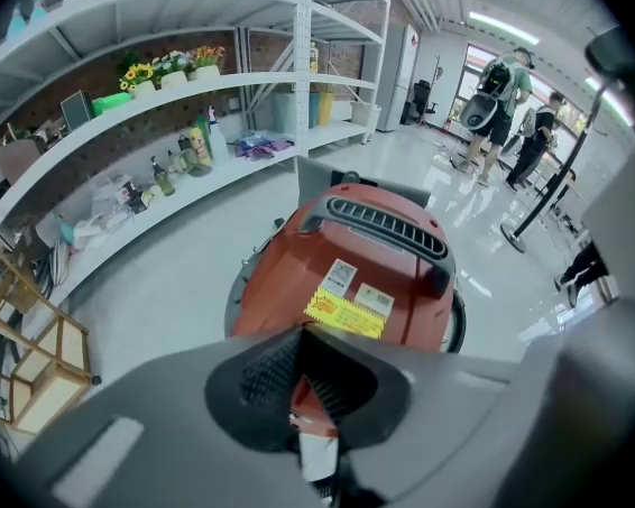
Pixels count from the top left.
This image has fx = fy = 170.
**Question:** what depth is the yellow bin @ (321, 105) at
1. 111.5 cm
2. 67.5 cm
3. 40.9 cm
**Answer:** 1

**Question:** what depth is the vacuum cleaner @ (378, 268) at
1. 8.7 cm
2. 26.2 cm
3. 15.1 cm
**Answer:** 3

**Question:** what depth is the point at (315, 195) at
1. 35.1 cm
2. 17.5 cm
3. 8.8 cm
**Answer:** 1

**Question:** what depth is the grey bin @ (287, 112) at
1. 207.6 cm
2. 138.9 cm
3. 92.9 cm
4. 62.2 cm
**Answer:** 3

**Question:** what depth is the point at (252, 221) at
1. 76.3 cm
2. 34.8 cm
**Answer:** 1

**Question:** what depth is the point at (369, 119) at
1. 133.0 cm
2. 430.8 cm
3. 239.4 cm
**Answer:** 1

